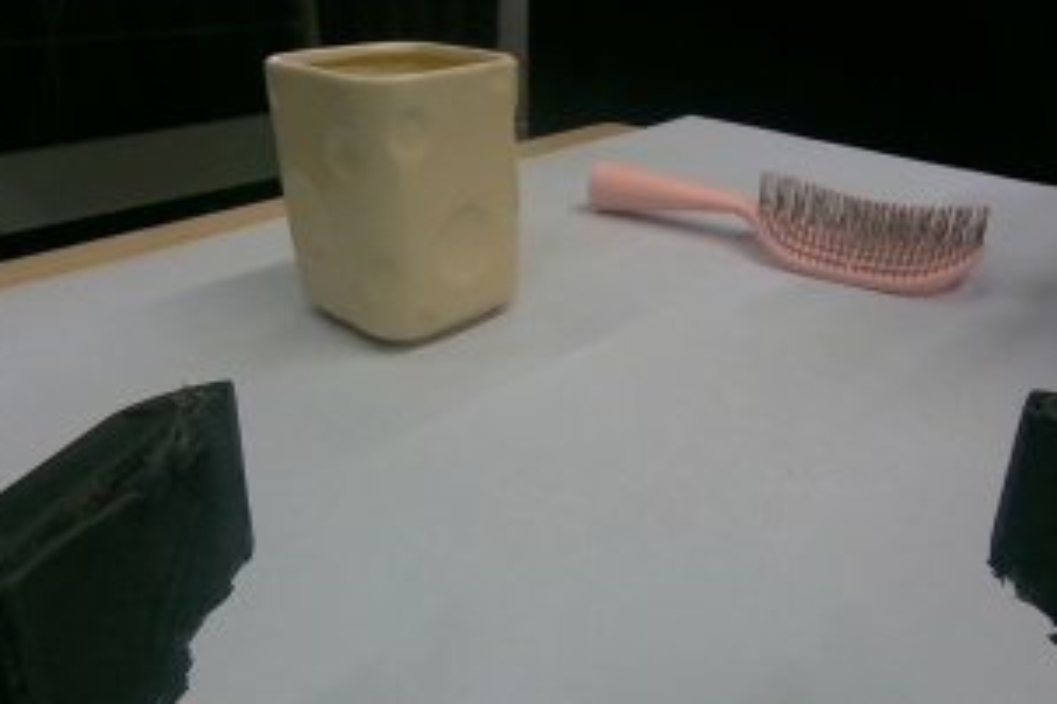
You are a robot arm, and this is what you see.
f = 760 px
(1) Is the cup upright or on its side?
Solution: upright
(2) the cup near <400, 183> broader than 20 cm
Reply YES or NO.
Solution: NO
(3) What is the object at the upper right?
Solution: a pink hairbrush
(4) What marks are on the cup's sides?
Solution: round, crater-like dimples
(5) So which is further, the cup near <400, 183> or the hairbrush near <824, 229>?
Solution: The hairbrush
